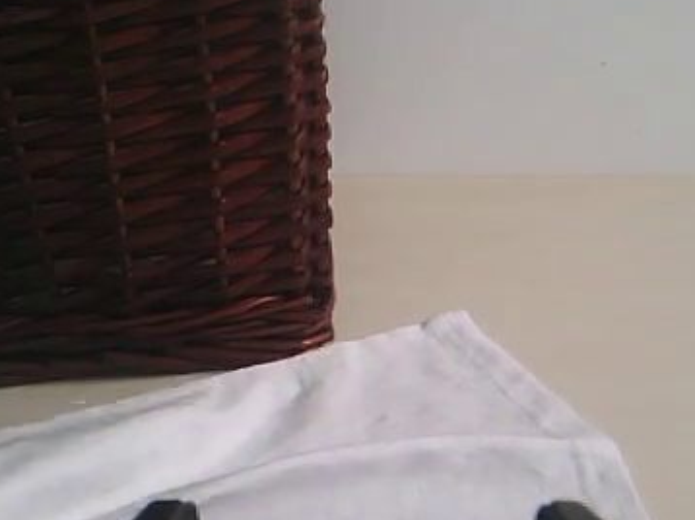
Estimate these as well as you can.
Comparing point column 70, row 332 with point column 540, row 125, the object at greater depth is point column 540, row 125.
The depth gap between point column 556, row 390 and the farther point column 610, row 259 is eleven centimetres.
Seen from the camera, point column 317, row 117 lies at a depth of forty-three centimetres.
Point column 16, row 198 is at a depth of forty-three centimetres.
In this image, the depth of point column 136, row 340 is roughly forty-seven centimetres.
